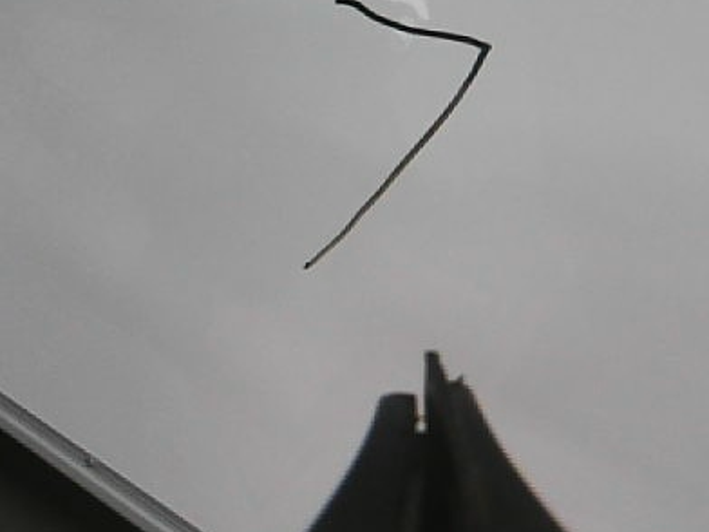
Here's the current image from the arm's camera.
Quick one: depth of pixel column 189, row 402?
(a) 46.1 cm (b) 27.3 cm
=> (a) 46.1 cm
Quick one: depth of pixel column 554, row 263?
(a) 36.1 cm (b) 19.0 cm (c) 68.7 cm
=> (a) 36.1 cm
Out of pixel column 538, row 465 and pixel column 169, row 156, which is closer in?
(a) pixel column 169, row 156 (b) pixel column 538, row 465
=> (b) pixel column 538, row 465
